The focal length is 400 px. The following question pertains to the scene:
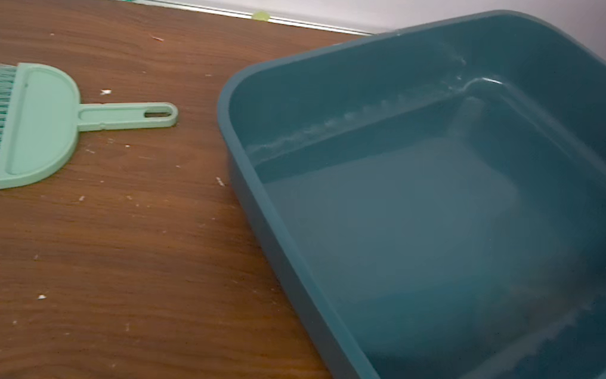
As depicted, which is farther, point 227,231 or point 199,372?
point 227,231

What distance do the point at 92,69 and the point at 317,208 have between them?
0.242m

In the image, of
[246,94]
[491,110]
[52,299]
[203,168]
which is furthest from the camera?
[491,110]

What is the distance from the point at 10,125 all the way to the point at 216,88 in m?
0.177

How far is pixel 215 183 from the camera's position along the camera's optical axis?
0.309 metres

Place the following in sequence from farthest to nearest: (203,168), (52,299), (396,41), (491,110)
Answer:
(491,110) > (396,41) > (203,168) > (52,299)

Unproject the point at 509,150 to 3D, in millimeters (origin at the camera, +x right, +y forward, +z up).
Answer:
(187, 403, 35)

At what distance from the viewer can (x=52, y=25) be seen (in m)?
0.369

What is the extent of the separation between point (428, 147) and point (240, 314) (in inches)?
8.73

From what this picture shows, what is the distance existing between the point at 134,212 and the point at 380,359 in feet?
0.613

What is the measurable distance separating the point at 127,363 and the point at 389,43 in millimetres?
296

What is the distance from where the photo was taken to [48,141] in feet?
0.941

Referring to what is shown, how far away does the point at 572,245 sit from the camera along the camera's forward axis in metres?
0.358

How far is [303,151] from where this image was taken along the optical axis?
0.337 meters

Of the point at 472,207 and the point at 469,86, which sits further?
the point at 469,86

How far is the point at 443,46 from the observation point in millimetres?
392

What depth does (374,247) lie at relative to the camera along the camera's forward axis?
12.04 inches

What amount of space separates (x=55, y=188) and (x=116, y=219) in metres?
0.053

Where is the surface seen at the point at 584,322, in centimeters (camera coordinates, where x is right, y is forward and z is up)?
(19.2, 31.7, -8.5)

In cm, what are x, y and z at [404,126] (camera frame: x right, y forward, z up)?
(9.1, 38.7, 5.5)

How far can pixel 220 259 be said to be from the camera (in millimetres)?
276

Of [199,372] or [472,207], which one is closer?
[199,372]

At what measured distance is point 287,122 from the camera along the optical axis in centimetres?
32.8
